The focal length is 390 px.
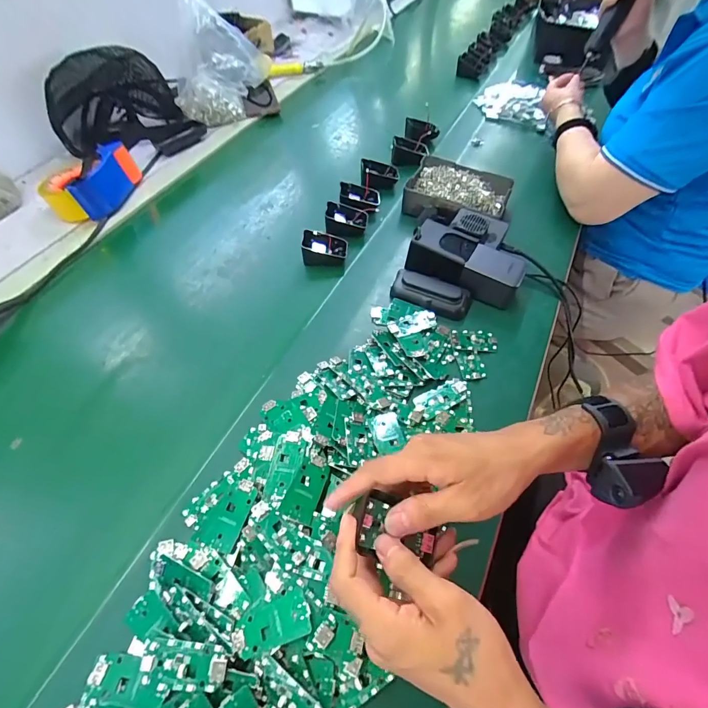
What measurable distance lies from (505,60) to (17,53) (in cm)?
152.8

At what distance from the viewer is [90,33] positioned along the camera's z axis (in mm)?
1329

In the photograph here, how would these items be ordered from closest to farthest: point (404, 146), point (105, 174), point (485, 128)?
point (105, 174) → point (404, 146) → point (485, 128)

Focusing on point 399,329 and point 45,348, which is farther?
point 45,348

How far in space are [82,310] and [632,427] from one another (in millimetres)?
813

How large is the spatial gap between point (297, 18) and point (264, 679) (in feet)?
5.46

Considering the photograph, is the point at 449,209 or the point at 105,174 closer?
the point at 449,209

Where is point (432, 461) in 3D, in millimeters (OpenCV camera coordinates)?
(57, 78, 275)

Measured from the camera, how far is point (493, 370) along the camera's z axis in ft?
1.59

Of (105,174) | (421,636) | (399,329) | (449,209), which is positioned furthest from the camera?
(105,174)

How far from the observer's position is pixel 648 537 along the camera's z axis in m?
0.29

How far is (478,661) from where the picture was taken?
212mm

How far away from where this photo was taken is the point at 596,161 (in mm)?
595

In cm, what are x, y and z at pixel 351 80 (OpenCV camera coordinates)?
(-0.3, -73.5, 107.5)

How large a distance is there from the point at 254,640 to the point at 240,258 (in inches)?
19.50

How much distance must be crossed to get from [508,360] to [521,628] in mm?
295

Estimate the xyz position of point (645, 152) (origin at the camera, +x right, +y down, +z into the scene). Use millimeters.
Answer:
(402, -275, 535)

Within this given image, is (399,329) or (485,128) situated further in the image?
(485,128)

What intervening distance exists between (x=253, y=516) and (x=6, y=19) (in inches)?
70.29

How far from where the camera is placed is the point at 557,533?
0.45 metres

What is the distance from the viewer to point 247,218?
68.0 centimetres

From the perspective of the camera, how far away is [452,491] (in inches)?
10.66

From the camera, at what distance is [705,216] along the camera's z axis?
60.0 cm
